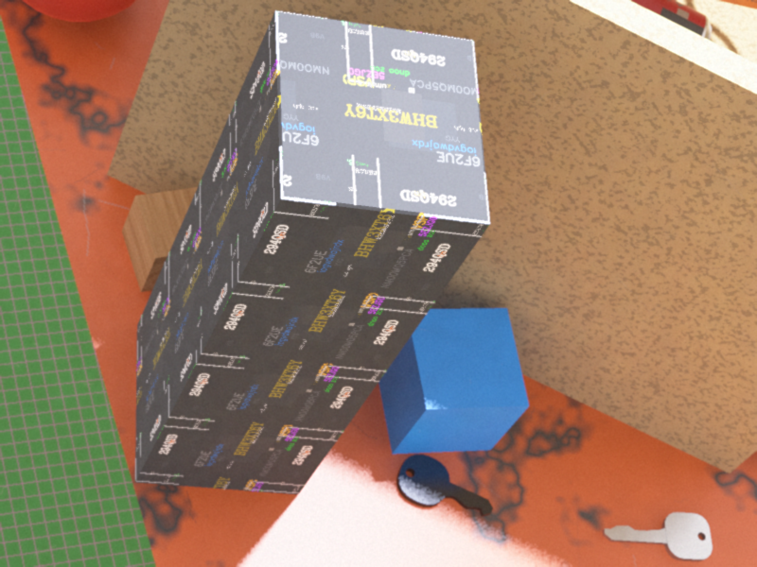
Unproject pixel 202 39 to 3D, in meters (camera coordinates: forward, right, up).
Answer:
(0.729, -0.067, 0.092)

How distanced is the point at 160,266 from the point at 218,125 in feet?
0.206

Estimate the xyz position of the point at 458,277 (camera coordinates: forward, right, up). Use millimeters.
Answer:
(796, 33, 3)

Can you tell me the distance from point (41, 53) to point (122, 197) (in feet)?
0.256

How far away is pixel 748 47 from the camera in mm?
969

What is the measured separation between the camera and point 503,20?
66.7cm

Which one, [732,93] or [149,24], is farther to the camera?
[149,24]

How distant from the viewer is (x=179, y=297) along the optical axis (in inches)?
27.96

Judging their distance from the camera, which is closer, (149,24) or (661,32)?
(661,32)

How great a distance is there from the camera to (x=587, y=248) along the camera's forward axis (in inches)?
29.64

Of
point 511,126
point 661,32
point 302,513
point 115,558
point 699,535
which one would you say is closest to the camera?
point 661,32

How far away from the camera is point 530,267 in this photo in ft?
2.543

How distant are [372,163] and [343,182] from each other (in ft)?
0.042

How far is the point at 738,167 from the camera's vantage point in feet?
2.256

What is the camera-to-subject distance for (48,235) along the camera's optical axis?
1.640m

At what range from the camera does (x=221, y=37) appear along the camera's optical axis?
0.724 meters

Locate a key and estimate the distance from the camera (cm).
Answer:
(435,485), 79.4 cm

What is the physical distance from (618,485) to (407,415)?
0.106 metres
